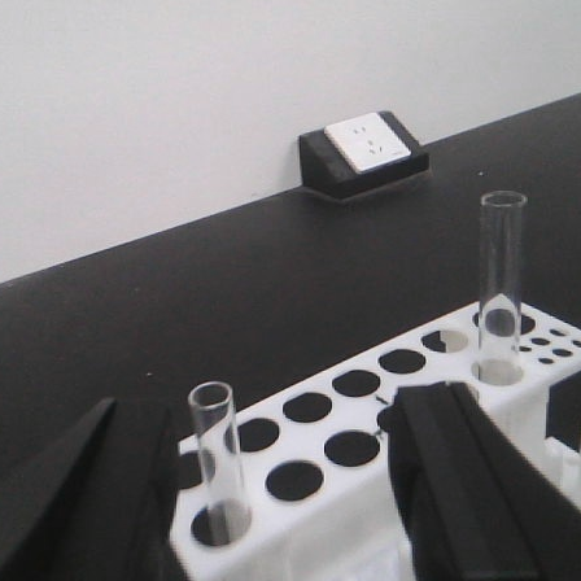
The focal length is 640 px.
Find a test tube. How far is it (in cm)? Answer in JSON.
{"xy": [502, 206], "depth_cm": 26.5}
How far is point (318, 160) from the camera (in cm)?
79.8
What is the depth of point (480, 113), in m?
0.986
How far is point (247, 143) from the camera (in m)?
0.791
